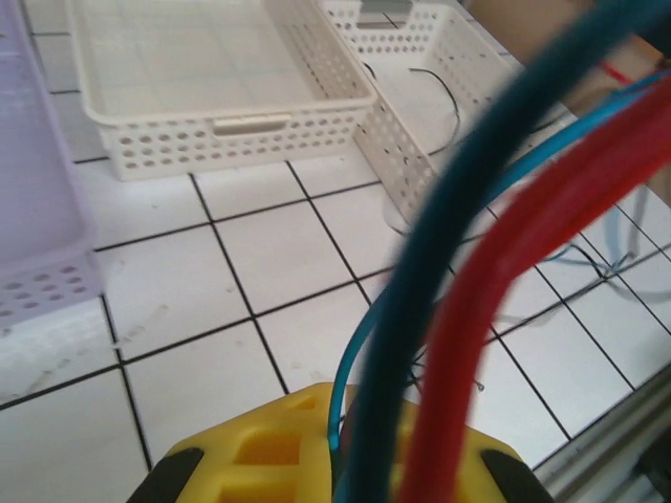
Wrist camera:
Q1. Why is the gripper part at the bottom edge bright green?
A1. It isn't green; it's yellow.

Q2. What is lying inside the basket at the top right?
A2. A thin dark cable

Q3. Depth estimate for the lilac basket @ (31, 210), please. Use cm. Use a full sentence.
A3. Relative to the camera, the lilac basket @ (31, 210) sits at a depth of 33.6 centimeters.

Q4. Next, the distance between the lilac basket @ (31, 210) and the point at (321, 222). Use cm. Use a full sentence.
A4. Taking depth into account, the lilac basket @ (31, 210) and the point at (321, 222) are 24.5 centimeters apart.

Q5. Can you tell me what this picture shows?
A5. Plastic baskets and some loose wires sit on a white tiled surface, with blurry red and teal cables and a yellow gripper part in the foreground.

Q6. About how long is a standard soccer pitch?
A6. A standard soccer pitch is about 105 metres long.

